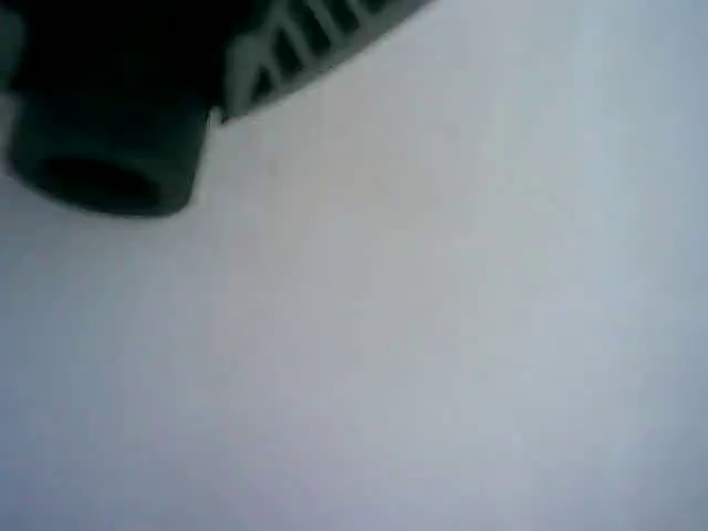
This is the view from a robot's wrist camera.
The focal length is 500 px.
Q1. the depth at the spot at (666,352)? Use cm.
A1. 11.5 cm

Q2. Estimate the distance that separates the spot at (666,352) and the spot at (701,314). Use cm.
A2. 1.1 cm

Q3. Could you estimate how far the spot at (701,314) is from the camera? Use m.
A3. 0.111 m

